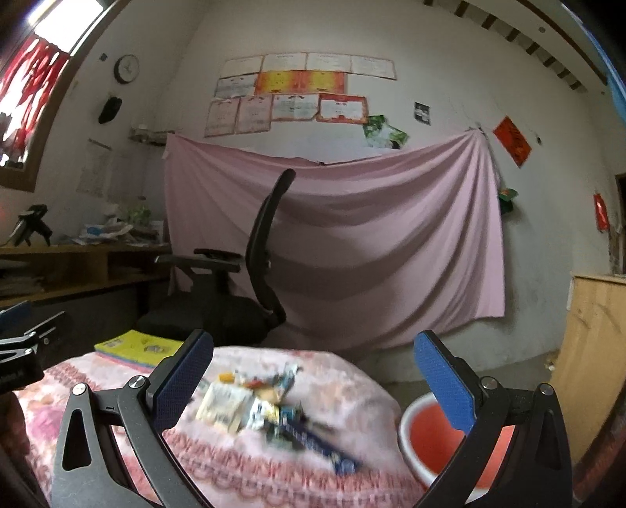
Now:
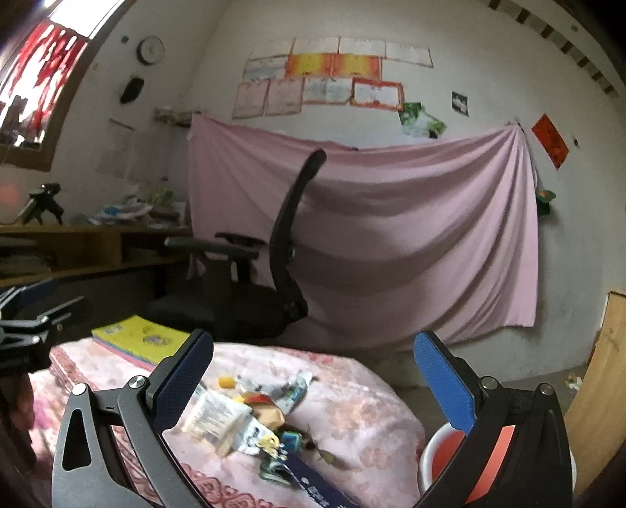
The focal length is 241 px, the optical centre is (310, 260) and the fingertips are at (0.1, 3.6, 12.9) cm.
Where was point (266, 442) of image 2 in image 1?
[269, 414]
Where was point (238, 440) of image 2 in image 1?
[245, 418]
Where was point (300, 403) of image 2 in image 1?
[290, 389]
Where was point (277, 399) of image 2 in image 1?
[270, 387]
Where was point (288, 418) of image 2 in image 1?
[282, 400]
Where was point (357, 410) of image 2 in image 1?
[339, 390]
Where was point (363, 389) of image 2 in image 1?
[342, 374]
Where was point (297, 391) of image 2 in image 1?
[286, 380]
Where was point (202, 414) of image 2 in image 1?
[211, 402]
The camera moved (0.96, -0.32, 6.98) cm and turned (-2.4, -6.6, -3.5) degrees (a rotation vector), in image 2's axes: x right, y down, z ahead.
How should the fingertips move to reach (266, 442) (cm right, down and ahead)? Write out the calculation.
Match in image 1: (269, 414)
Lens distortion: too large to triangulate
Estimated depth ≈ 16.9 cm
Right of the camera ≈ -3.9 cm
Down from the camera ≈ 16.4 cm
From the fingertips = (right, down, depth) - fingertips = (-3.9, 16.4, 16.9) - (0.1, 3.6, 12.9) = (-4.0, 12.8, 4.0) cm
Would closing now pinch that exact spot? no
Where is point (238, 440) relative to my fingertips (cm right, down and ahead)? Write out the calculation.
Match in image 1: (245, 418)
Lens distortion: too large to triangulate
Estimated depth ≈ 18.1 cm
Right of the camera ≈ -7.1 cm
Down from the camera ≈ 17.8 cm
From the fingertips = (right, down, depth) - fingertips = (-7.1, 17.8, 18.1) - (0.1, 3.6, 12.9) = (-7.2, 14.2, 5.2) cm
Would closing now pinch that exact spot? no
